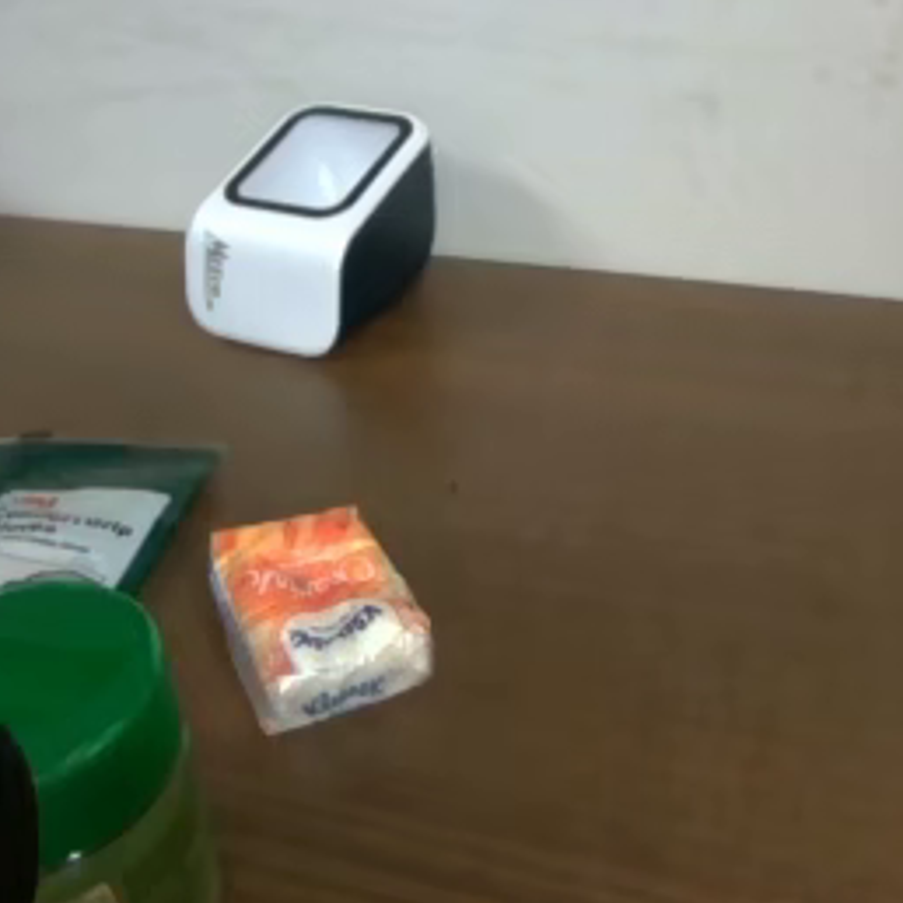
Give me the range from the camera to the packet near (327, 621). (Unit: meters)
approximately 0.338 m

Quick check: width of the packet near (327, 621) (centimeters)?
approximately 5.3 cm

